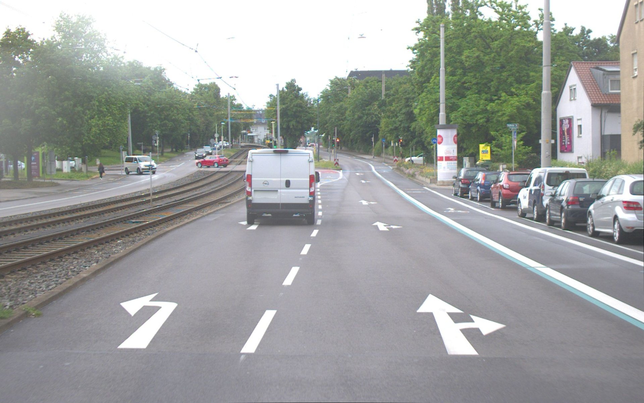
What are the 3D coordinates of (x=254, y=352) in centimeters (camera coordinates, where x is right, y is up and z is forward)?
(-57, -134, 1000)

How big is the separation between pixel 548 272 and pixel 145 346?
971 centimetres

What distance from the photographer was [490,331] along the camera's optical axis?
11426 millimetres

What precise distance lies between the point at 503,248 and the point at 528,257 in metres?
2.15

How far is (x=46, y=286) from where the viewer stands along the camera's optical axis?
14.9 meters

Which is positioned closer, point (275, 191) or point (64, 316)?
point (64, 316)

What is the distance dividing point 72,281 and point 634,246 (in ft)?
45.7

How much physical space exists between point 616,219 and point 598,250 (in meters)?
3.93

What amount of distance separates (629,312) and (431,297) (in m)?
2.49

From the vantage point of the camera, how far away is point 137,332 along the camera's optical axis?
11.1 m

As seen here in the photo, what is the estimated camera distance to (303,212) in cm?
3285

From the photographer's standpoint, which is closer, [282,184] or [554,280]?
[554,280]

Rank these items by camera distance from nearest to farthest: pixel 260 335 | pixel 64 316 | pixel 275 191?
1. pixel 260 335
2. pixel 64 316
3. pixel 275 191

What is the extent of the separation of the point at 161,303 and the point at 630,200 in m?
15.4

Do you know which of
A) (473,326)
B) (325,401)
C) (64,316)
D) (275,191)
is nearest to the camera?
(325,401)

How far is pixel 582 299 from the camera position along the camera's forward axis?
14599 mm

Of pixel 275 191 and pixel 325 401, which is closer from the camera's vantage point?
pixel 325 401

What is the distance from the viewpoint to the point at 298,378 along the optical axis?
880cm

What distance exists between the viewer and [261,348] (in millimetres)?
10247

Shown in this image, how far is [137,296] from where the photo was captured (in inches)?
565

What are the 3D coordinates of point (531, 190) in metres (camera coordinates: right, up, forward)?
(7.37, 0.22, 40.01)

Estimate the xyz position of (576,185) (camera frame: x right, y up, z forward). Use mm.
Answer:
(7062, 313, 31691)

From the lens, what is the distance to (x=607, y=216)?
93.0ft
